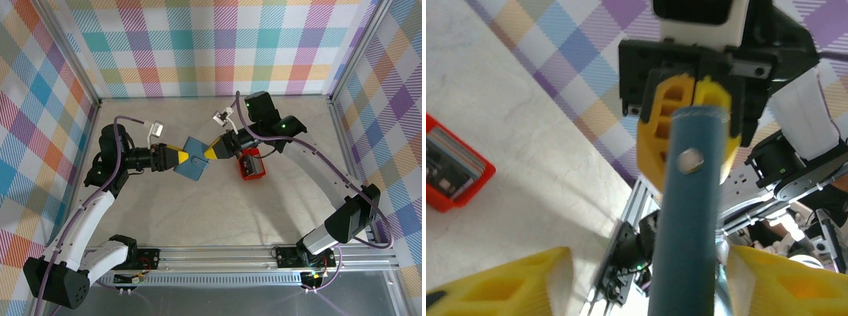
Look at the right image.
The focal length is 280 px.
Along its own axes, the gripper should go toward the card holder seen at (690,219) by 1.1 centimeters right and 2.6 centimeters up.
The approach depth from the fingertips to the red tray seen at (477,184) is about 26.8 centimeters.
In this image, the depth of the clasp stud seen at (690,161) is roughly 7.7 centimeters.
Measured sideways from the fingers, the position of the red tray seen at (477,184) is 24.4 centimeters left.
